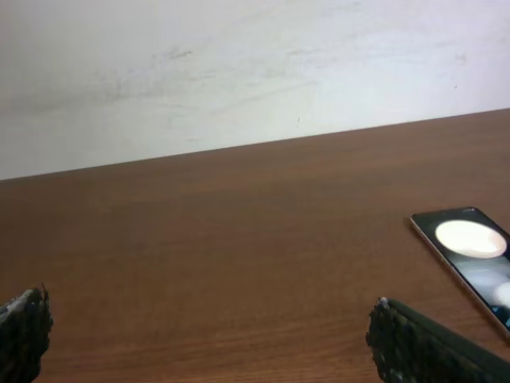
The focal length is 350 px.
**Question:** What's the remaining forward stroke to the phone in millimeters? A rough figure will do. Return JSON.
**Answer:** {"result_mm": 153}

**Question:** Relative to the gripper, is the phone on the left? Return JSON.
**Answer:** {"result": false}

